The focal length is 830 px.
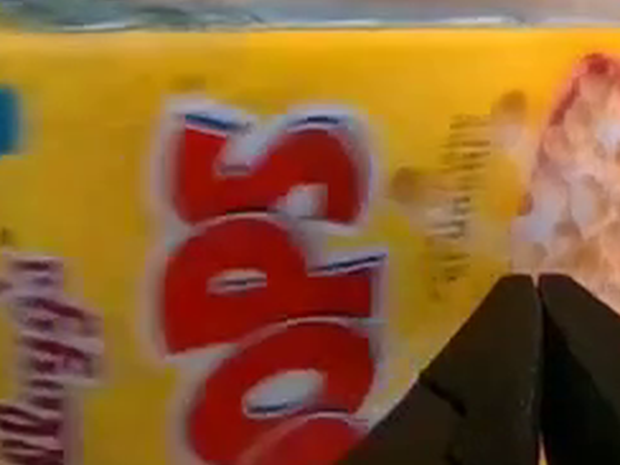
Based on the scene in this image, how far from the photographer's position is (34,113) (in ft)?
0.30

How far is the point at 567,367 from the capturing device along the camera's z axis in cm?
8.0

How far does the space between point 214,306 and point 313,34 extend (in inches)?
1.42

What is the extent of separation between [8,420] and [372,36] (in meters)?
0.06

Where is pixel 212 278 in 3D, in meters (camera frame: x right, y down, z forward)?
(-0.012, 0.005, 0.107)

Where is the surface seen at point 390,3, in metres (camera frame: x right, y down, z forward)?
(0.020, -0.056, 0.199)

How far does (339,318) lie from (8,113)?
0.05 meters

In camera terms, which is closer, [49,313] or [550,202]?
[49,313]

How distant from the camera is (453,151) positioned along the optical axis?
0.368 ft

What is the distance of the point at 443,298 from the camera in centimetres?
12.1

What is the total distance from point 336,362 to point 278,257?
0.02 meters

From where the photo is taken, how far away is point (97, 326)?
10.3 centimetres

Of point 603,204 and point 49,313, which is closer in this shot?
point 49,313

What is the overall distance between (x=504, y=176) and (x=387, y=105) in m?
0.02

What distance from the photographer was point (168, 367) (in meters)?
0.11

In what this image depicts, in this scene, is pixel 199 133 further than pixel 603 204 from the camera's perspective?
No

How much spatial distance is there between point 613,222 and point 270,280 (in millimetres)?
55

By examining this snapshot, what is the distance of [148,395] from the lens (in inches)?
4.29

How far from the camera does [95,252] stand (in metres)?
0.10

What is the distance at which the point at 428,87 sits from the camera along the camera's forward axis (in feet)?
0.35

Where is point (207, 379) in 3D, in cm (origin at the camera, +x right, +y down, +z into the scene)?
(-1.3, 1.9, 11.1)
